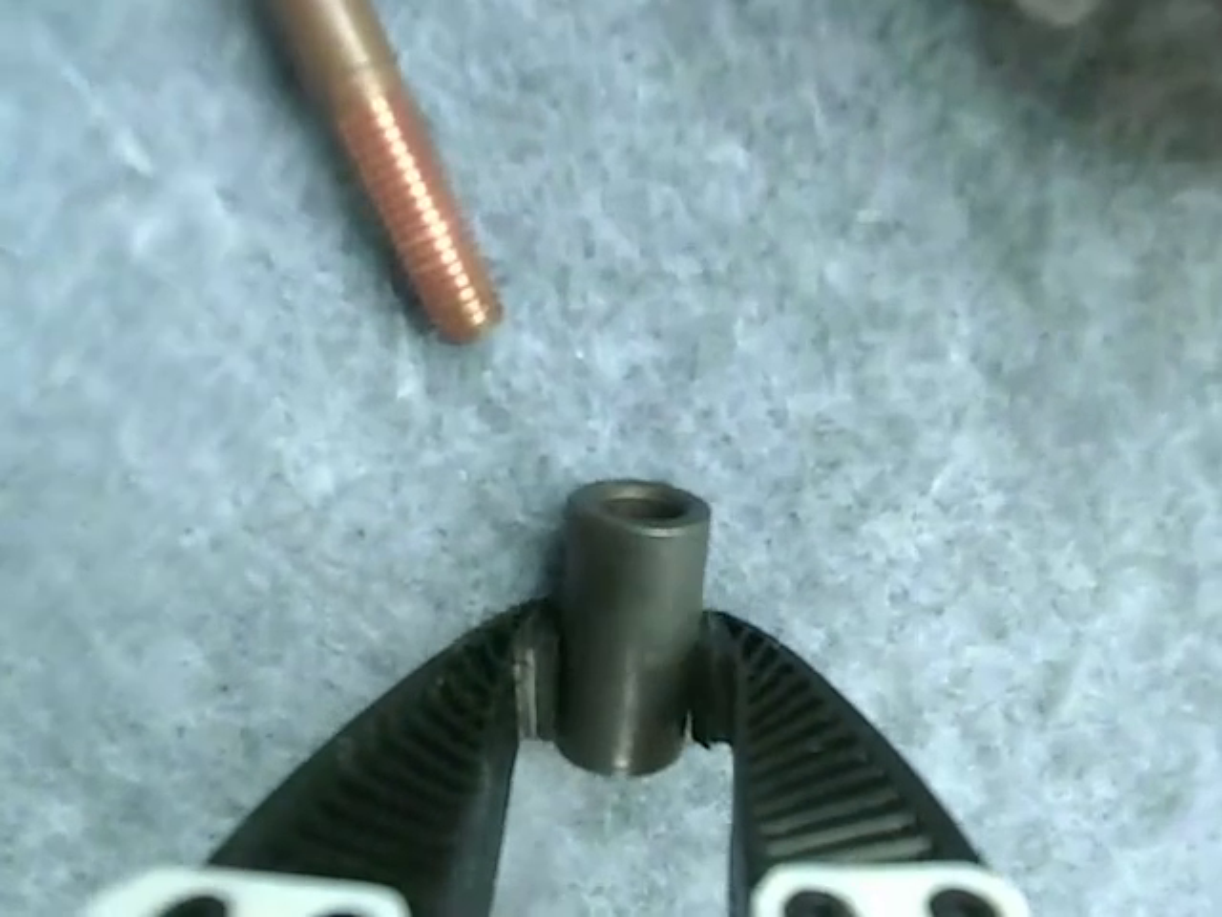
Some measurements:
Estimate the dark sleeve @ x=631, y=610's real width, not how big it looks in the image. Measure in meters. 0.018 m.
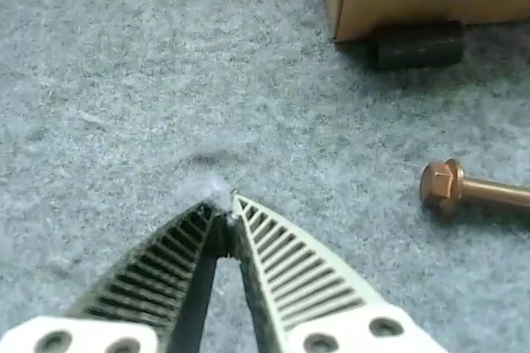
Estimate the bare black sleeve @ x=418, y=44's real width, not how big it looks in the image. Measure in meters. 0.018 m.
